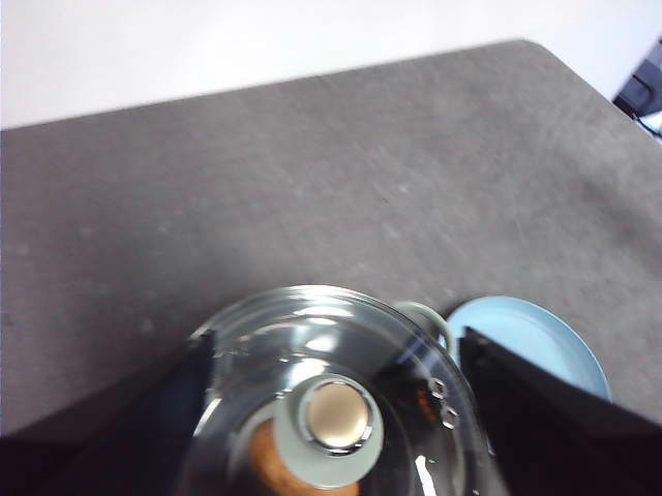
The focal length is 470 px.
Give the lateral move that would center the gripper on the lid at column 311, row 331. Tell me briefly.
2.3 cm left.
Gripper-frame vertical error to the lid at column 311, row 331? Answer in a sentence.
You'd move 13.7 cm down.
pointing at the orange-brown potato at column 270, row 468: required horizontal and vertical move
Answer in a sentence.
It needs 5.0 cm left and 20.2 cm down.
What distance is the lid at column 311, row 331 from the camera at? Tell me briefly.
Around 40.5 cm.
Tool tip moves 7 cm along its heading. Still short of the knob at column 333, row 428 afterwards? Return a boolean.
True
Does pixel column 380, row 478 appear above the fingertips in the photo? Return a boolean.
False.
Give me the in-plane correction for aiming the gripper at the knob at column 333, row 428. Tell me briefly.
0.3 cm left and 12.8 cm down.
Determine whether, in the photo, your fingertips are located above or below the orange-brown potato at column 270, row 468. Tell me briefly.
In the photo, the fingertips are above the orange-brown potato at column 270, row 468.
